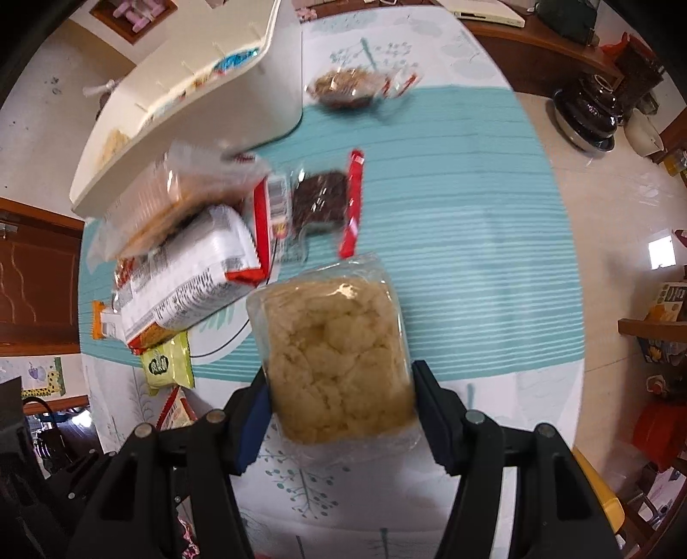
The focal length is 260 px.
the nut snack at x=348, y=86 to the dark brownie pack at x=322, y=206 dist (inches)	3.8
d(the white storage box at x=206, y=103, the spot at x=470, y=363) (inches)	9.2
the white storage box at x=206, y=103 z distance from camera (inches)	4.9
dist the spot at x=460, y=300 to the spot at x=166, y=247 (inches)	7.2
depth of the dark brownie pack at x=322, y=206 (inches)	5.7
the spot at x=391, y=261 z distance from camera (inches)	5.7
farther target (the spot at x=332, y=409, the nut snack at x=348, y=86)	nut snack at x=348, y=86
